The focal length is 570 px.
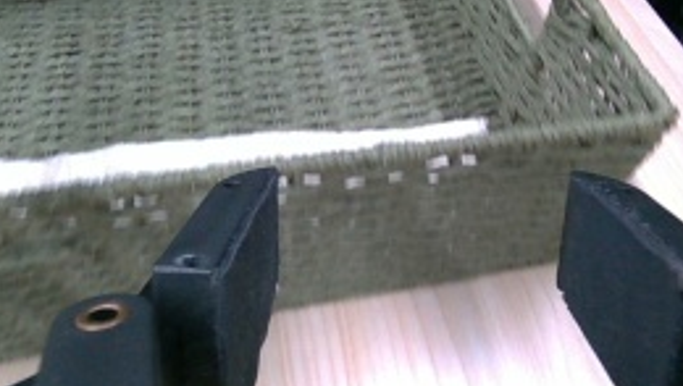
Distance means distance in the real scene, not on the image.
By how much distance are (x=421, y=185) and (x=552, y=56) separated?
0.120 m

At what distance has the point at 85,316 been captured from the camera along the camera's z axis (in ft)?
0.218

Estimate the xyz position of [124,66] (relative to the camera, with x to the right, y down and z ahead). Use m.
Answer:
(-0.136, -0.080, 0.362)

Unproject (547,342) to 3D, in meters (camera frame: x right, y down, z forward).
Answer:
(0.100, 0.072, 0.275)

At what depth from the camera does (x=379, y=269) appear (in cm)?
26.2

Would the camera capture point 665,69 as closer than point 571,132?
No

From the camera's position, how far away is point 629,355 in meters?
0.080

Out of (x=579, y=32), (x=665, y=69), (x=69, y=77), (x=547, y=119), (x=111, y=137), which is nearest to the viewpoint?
(x=579, y=32)

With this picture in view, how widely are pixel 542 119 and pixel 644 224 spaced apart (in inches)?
9.02

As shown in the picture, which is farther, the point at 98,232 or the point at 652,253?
the point at 98,232

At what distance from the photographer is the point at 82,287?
0.717 ft

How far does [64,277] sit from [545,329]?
8.40 inches

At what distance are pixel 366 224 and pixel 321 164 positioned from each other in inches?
1.73

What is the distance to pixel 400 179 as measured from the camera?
0.676 ft

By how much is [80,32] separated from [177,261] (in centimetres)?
35.8

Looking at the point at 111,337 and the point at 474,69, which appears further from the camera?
the point at 474,69

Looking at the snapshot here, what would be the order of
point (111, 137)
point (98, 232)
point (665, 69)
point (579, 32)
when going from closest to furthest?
1. point (98, 232)
2. point (579, 32)
3. point (111, 137)
4. point (665, 69)

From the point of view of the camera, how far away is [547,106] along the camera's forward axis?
290 mm

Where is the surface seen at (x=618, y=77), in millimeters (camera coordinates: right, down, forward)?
(115, -48, 230)

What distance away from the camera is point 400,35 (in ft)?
1.276

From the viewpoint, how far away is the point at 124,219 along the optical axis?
18.8 cm

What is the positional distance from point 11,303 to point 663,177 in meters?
0.339

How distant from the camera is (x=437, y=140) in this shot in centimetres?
19.7
